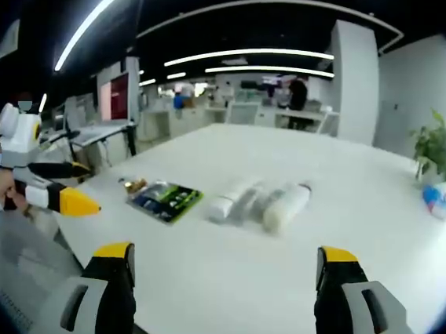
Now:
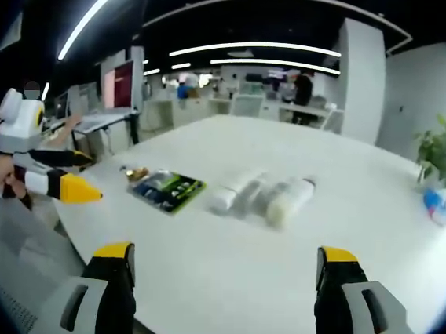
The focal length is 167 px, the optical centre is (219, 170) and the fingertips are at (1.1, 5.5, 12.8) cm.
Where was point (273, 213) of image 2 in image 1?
[269, 220]
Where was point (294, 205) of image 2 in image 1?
[290, 211]
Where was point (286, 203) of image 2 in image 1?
[282, 209]
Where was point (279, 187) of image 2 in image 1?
[275, 194]
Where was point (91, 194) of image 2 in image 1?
[90, 207]
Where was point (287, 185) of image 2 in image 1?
[283, 191]
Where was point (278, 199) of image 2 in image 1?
[274, 206]
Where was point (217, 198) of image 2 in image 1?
[214, 207]
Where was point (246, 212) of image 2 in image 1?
[244, 219]
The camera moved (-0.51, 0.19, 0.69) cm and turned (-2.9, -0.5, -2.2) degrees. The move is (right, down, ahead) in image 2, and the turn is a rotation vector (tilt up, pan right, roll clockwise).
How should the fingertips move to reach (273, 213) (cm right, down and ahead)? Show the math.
Same point in image 1: (269, 220)
Lens distortion: small
With the camera's turn undone = (269, 220) rotated by (2.9, 0.5, 2.2) degrees = (268, 213)
Shift in x = 268 - 273 = -5 px, too small to triangulate
Depth ≈ 25.8 cm
Right of the camera ≈ 8.9 cm
Down from the camera ≈ 7.1 cm
Offset = (right, down, depth) - fingertips = (8.9, 7.1, 25.8) - (1.1, 5.5, 12.8) = (7.8, 1.6, 13.0) cm
Between the fingers? no
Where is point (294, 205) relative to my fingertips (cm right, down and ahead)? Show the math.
Same point in image 1: (290, 211)
Lens distortion: small
With the camera's turn undone = (290, 211) rotated by (2.9, 0.5, 2.2) degrees = (289, 205)
Shift in x = 289 - 294 = -5 px, too small to triangulate
Depth ≈ 26.0 cm
Right of the camera ≈ 12.7 cm
Down from the camera ≈ 6.0 cm
Offset = (right, down, depth) - fingertips = (12.7, 6.0, 26.0) - (1.1, 5.5, 12.8) = (11.6, 0.5, 13.2) cm
Between the fingers? no
